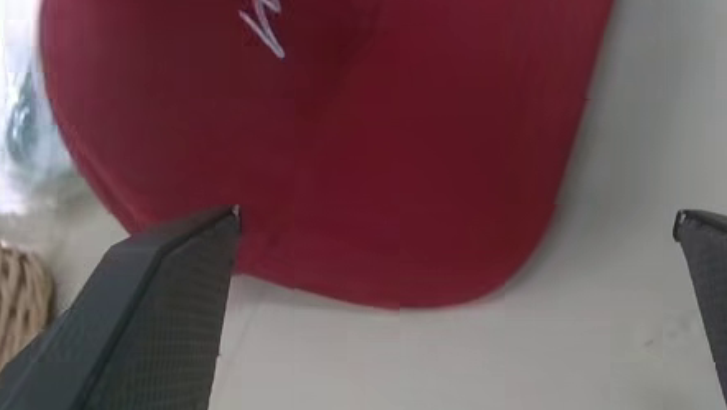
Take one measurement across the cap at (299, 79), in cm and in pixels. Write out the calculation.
Physical size ≈ 17.2 cm
Edge pixels: (41, 44), (579, 117)
Size in pixels = √((579 − 41)² + (117 − 44)²) = 543 px
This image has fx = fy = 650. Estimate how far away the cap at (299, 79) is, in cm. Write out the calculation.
Depth = focal length × physical size ÷ size in pixels = 650 × 17.2 ÷ 543 = 20.6 cm
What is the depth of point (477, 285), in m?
0.19
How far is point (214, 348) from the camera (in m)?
0.09
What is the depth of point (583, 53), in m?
0.19
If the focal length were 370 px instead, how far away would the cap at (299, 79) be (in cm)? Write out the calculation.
Depth = focal length × physical size ÷ size in pixels = 370 × 17.2 ÷ 543 = 11.7 cm
